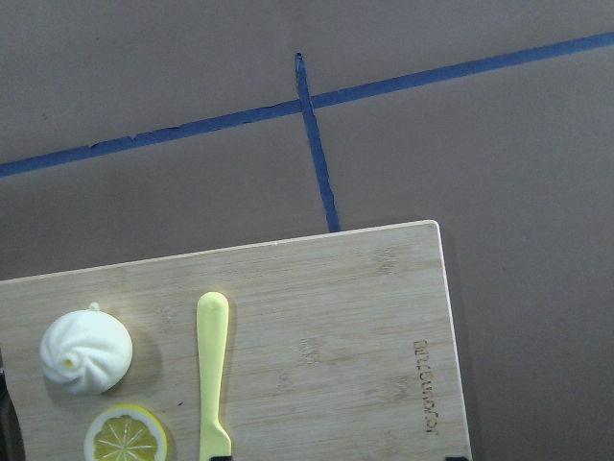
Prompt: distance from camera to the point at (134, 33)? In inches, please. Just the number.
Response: 13.4

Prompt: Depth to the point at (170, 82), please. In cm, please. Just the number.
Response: 34.1

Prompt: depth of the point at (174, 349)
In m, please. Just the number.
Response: 0.327

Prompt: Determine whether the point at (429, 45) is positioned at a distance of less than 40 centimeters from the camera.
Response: yes

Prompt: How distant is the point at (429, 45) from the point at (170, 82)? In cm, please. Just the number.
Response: 20.0

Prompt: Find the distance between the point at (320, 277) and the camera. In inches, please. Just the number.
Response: 12.9

